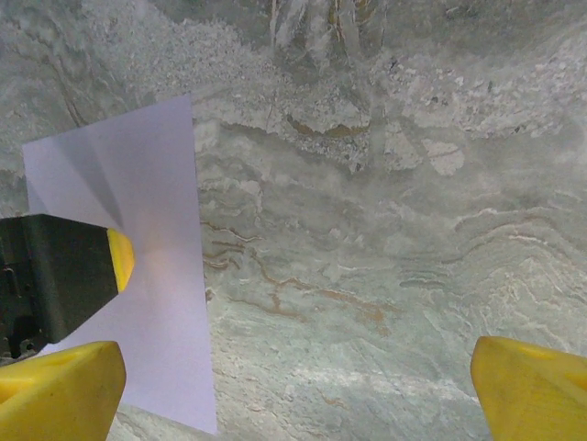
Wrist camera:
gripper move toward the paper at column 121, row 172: left 4.5 in, up 0.0 in, forward 6.2 in
